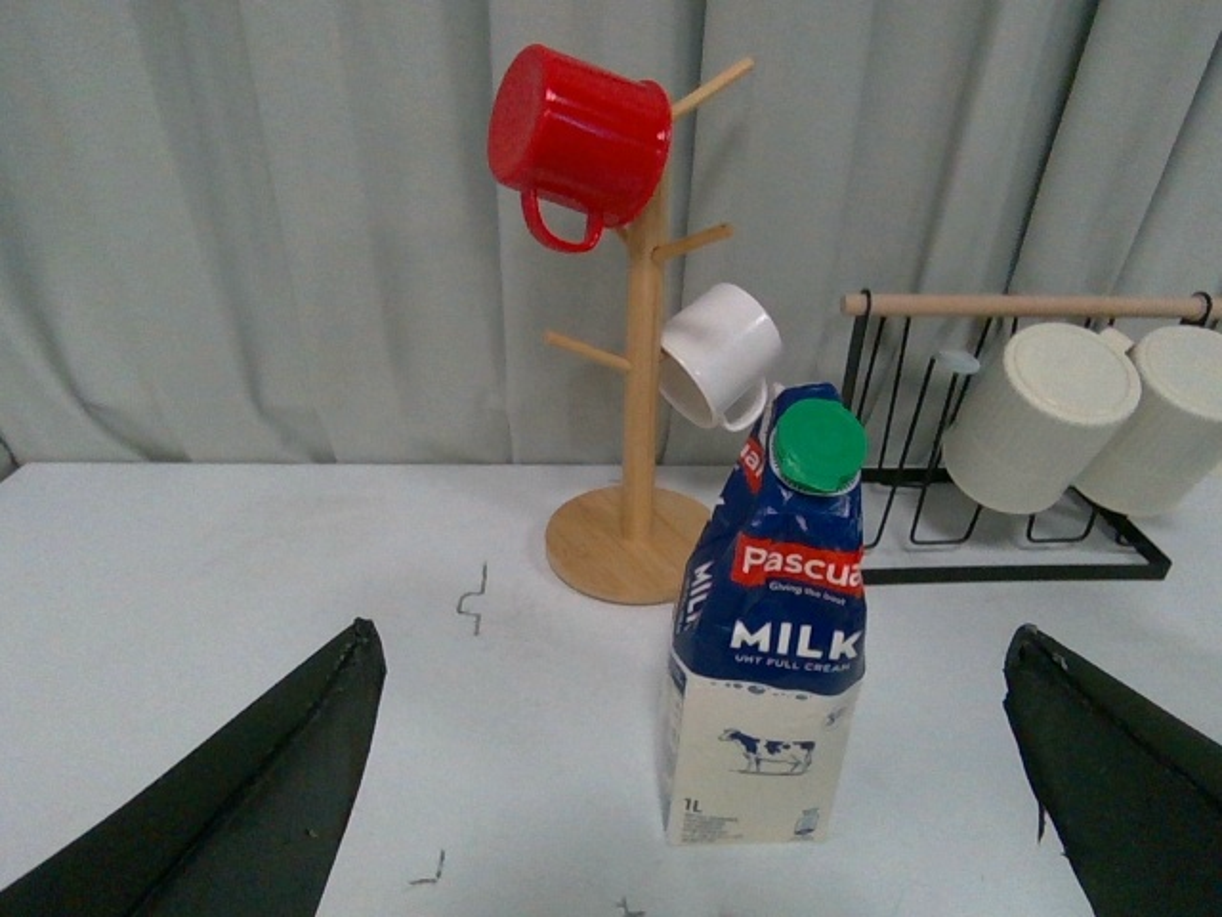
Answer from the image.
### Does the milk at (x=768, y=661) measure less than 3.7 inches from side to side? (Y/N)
Y

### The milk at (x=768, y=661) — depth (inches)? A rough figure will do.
11 inches

